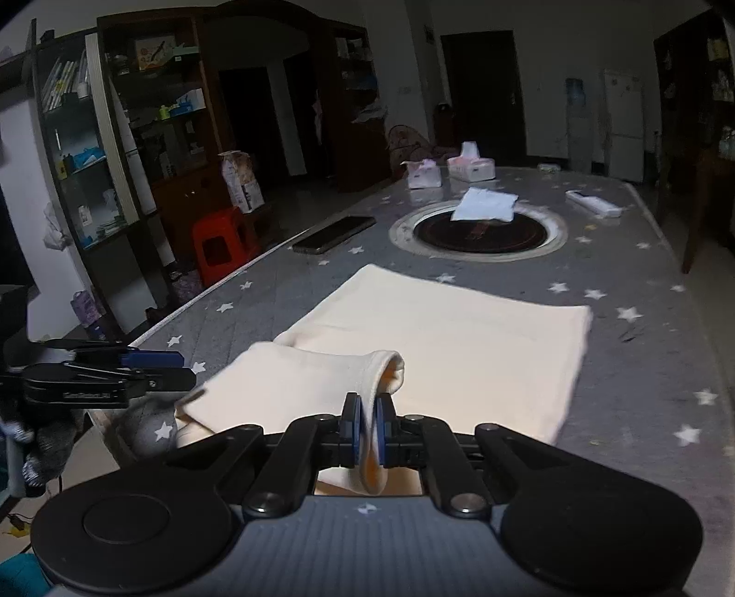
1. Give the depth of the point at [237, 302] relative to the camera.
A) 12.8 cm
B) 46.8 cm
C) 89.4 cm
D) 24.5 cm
B
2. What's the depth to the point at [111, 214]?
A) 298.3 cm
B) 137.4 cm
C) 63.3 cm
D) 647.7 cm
B
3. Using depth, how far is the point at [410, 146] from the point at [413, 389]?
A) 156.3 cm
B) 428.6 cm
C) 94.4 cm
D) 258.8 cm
B
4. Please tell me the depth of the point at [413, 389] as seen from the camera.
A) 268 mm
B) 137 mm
A
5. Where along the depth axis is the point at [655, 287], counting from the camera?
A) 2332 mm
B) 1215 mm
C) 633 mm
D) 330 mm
D
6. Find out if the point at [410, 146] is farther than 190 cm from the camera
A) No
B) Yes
B
